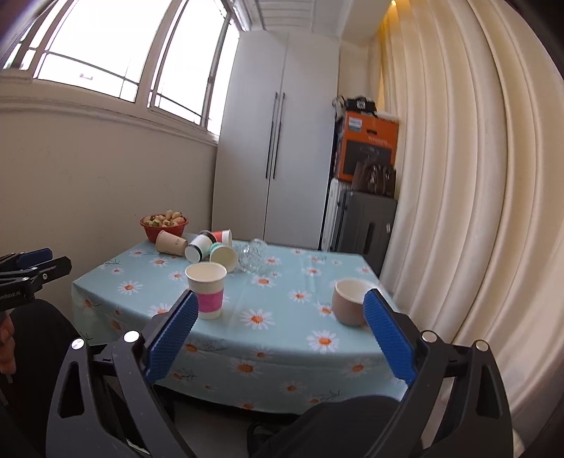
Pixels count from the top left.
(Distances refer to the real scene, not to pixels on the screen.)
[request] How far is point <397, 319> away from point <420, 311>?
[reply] 1175 millimeters
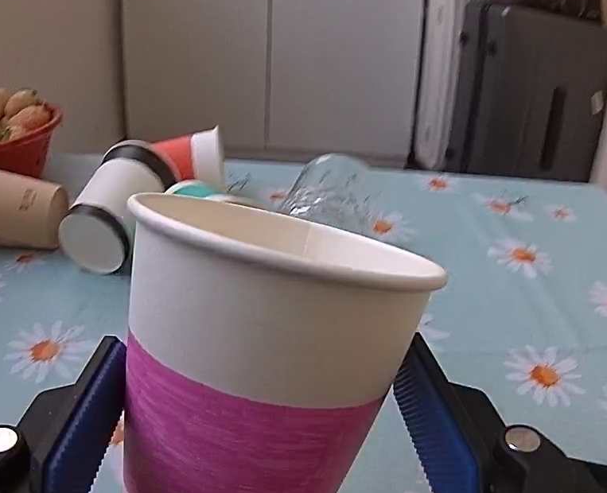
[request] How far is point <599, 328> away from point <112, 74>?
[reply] 1635 millimeters
